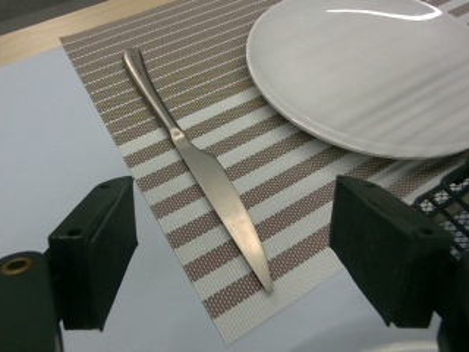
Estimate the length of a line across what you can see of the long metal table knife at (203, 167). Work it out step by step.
True span ≈ 2.0 cm
Opposite edges: (193, 174), (216, 159)
Apparent span = √((216 - 193)² + (174 - 159)²) = 27 px
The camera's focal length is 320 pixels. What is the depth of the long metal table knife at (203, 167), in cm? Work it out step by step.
Distance from the camera = focal length × true span / apparent span = 320 × 2.0 / 27 = 23.7 cm
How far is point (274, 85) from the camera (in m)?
0.25
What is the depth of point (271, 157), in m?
0.23
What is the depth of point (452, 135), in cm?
22.1
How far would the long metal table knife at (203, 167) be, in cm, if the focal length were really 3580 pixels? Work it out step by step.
Distance from the camera = focal length × true span / apparent span = 3580 × 2.0 / 27 = 265.2 cm
